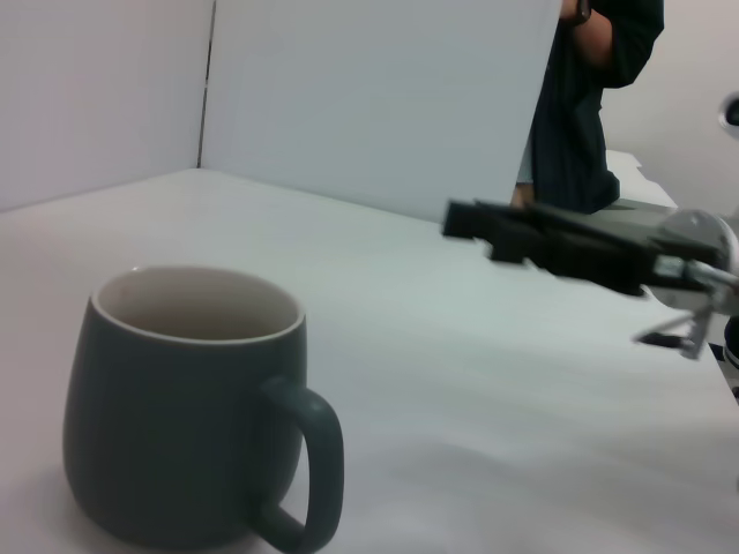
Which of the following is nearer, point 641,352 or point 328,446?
point 328,446

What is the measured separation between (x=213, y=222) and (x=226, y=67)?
248 millimetres

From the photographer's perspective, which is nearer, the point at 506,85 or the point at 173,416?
the point at 173,416

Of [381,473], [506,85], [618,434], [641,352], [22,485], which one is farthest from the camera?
[506,85]

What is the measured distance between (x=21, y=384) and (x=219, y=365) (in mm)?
164

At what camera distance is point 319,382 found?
1.328 feet

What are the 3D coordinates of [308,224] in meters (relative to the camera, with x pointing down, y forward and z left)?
(-0.059, 0.737, 0.056)

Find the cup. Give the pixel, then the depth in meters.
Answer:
(189, 404), 0.241 meters

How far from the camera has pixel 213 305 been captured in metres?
0.299

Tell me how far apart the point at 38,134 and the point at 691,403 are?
546mm

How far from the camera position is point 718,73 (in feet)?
5.264

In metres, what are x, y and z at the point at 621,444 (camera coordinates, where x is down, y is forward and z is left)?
(0.093, 0.399, -0.146)

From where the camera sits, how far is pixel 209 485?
25.2 centimetres

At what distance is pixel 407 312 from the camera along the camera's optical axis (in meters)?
0.539

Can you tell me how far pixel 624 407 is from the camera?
0.446m

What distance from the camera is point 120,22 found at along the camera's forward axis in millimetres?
655

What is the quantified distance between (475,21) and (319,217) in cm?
26.4

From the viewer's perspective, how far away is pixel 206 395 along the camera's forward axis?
24.1 cm
